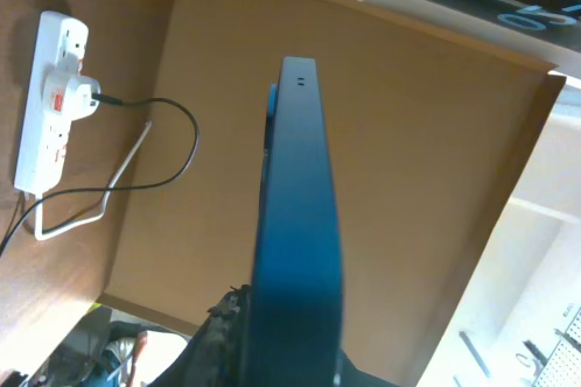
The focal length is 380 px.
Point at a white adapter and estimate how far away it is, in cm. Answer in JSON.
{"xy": [60, 103], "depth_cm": 39.8}
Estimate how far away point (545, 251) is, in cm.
228.0
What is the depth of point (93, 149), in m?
0.618
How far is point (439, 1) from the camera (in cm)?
75.8
